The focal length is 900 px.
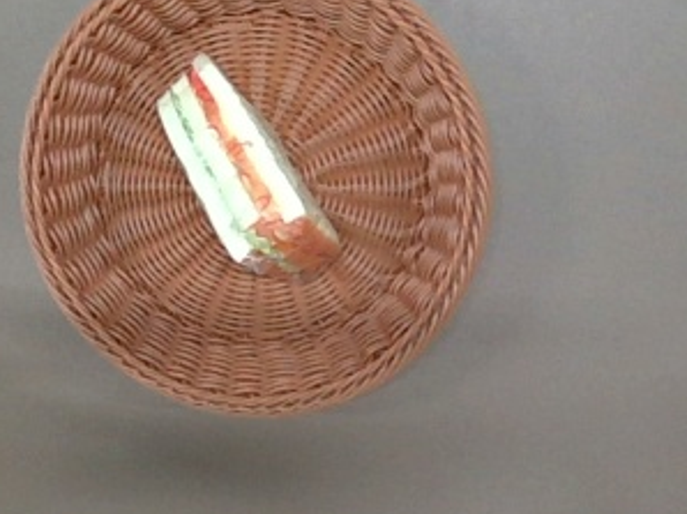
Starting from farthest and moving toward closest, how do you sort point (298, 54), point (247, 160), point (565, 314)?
1. point (565, 314)
2. point (298, 54)
3. point (247, 160)

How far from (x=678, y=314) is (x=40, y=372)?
1.494ft

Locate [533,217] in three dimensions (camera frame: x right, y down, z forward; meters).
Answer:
(0.129, -0.026, 0.616)

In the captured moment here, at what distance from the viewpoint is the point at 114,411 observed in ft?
2.105

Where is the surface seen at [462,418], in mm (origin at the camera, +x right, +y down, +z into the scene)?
(86, 117, 640)

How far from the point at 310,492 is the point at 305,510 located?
0.60 inches

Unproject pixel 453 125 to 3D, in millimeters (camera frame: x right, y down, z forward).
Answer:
(67, -80, 561)

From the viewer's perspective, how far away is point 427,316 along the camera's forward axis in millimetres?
571

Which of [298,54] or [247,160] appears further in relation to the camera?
[298,54]

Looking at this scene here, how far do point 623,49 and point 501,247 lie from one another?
15.0cm

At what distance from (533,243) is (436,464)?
174 mm

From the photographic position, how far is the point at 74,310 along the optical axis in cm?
57.6

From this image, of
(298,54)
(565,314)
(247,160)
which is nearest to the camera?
(247,160)

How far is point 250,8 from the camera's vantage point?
579mm

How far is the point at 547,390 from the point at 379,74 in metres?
0.250

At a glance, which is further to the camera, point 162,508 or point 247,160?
point 162,508

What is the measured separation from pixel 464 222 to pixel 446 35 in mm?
128

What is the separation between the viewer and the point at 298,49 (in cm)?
58.6

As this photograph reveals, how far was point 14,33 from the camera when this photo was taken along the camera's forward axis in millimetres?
600

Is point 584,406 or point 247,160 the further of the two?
point 584,406

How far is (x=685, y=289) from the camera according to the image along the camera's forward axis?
62.3 centimetres

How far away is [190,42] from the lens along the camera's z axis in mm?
587

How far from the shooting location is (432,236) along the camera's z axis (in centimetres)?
58.8
